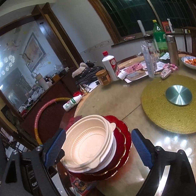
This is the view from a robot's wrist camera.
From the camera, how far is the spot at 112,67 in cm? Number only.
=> 50.2
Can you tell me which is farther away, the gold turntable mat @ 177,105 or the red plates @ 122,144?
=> gold turntable mat
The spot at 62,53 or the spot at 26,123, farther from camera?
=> spot at 62,53
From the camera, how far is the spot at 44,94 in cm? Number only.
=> 110.7
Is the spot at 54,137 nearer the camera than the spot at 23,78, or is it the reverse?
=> spot at 54,137
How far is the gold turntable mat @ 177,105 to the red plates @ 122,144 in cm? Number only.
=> 23.5
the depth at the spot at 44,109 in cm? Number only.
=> 105.0
